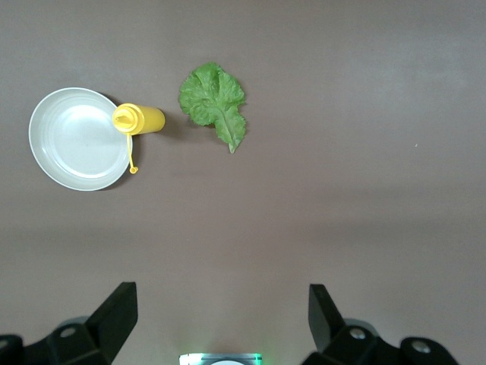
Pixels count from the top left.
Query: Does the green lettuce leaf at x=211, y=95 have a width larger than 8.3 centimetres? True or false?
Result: True.
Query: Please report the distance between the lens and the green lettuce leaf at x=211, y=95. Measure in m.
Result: Roughly 0.564 metres.
